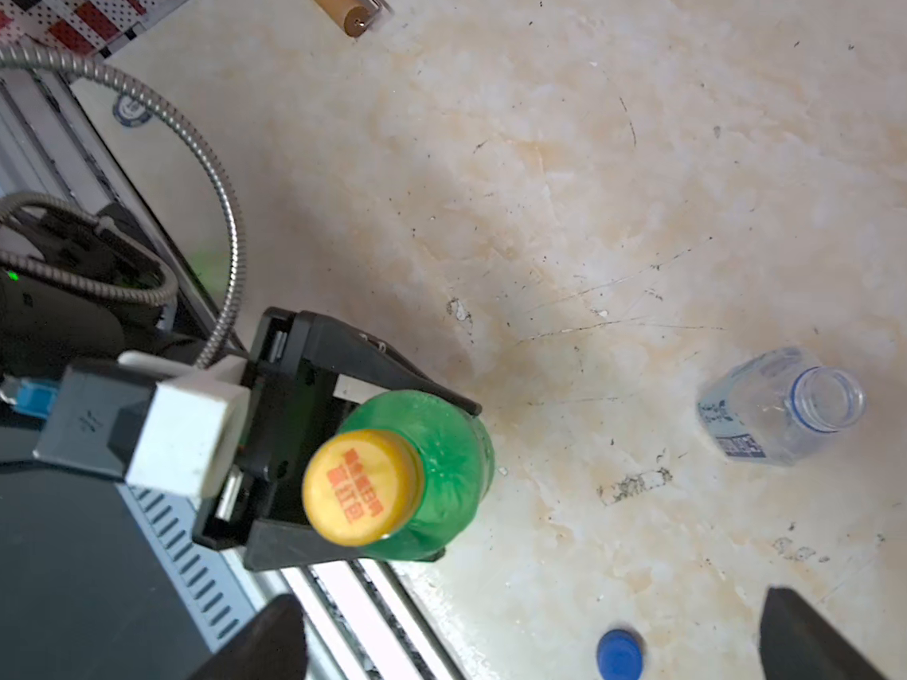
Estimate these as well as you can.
1. To look directly at the blue cap at [617, 646], should a person sharing the camera's viewpoint turn left or right?
Right
2. In a nearest-first ordering of the green bottle at [394, 484] and the blue cap at [617, 646] by distance from the camera, would placing the blue cap at [617, 646] second be correct or wrong?
Correct
3. In pixel coordinates where y counts downward from the top row, which of the blue cap at [617, 646] or the green bottle at [394, 484] has the larger y value?
The blue cap
4. If tape were laid horizontally from the left edge of the picture, which would it reach only using more tape, the green bottle at [394, 484] or the blue cap at [617, 646]?
The blue cap
5. If a cord tied at the lens exactly reached the green bottle at [394, 484], would it be too short for the blue cap at [617, 646]?
Yes
